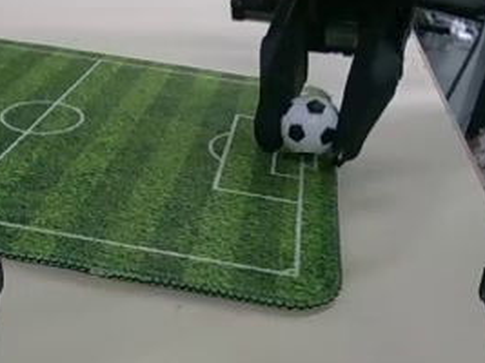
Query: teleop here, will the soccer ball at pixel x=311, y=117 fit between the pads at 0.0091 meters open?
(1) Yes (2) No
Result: (2) No
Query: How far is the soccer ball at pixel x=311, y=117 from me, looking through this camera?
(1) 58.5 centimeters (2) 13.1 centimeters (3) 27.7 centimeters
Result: (3) 27.7 centimeters
